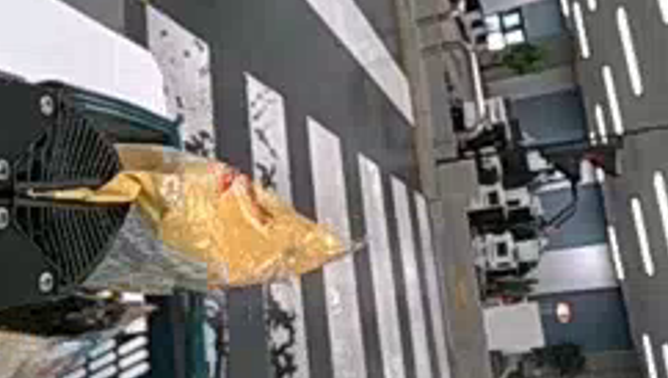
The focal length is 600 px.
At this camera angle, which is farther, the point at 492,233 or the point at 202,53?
the point at 492,233

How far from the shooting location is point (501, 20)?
15.186 metres

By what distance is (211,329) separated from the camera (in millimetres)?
2080

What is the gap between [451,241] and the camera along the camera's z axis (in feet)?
23.067

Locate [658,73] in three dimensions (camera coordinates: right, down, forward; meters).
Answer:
(3.724, -1.338, 7.044)

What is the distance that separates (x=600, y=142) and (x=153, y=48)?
17.140 feet

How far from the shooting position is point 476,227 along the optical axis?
9162mm

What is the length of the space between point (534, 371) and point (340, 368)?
12.476m

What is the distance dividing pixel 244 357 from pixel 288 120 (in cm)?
132.7

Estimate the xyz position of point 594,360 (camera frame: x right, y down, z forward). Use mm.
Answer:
(5945, 3926, 13900)

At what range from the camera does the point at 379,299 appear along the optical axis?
163.60 inches

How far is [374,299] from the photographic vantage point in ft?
13.168

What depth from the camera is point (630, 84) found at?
8.611 meters

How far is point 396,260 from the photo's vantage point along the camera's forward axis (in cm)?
479.6

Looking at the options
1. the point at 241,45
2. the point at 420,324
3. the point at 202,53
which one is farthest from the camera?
the point at 420,324

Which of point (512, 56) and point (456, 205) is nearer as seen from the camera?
point (456, 205)

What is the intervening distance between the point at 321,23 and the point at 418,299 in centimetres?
256.0

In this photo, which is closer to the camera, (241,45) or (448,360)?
(241,45)

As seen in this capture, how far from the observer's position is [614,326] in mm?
13861

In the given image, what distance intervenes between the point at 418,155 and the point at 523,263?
4.218 m

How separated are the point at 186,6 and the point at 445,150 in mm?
4970

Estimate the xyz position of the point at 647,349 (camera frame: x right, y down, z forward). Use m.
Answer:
(5.844, 3.004, 11.398)

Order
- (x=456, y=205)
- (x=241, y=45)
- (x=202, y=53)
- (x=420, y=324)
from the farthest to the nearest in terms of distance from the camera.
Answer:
(x=456, y=205)
(x=420, y=324)
(x=241, y=45)
(x=202, y=53)
